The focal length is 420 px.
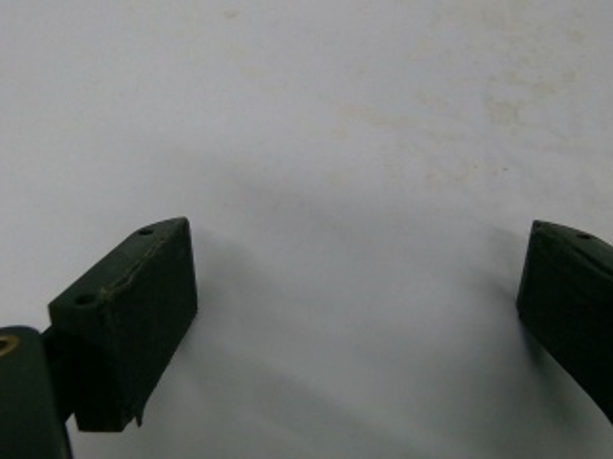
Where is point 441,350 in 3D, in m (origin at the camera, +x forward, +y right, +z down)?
(0.098, 0.032, 0.029)

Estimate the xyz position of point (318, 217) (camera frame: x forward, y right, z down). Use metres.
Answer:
(0.115, 0.004, -0.003)

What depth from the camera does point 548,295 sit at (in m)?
0.080

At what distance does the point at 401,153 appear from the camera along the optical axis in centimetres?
12.4

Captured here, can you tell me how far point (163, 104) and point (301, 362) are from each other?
9.2 centimetres

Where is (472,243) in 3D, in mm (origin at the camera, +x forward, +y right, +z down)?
(111, 45, 4)

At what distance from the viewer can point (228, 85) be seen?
0.138 meters

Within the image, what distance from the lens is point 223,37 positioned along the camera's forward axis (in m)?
0.148

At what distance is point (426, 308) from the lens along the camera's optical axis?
0.103 meters

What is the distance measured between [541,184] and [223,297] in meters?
0.096

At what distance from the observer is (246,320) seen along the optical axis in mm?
103

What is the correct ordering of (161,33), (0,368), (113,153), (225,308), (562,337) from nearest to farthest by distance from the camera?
(0,368)
(562,337)
(225,308)
(113,153)
(161,33)

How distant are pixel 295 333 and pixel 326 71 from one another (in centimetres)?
8.8

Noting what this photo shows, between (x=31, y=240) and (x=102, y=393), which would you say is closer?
(x=102, y=393)

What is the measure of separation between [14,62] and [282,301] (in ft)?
0.409

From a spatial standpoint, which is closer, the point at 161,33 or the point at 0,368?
the point at 0,368

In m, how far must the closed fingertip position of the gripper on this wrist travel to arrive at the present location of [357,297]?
0.013

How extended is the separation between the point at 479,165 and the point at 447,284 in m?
0.040

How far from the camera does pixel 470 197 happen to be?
11.7 centimetres

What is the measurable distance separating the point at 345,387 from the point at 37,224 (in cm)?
9.2

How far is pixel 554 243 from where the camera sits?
7.8 cm

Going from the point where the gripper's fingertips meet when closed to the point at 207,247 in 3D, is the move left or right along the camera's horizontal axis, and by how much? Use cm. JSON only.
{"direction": "left", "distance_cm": 3.9}

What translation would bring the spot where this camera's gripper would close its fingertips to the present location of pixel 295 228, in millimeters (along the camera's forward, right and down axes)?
(2, -16, -7)

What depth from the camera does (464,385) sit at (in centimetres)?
9.5

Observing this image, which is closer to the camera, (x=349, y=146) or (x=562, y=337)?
(x=562, y=337)

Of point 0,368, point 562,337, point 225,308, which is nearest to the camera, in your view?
point 0,368

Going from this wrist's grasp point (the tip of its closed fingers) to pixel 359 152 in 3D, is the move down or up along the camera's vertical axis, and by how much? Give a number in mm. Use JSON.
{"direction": "up", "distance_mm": 30}
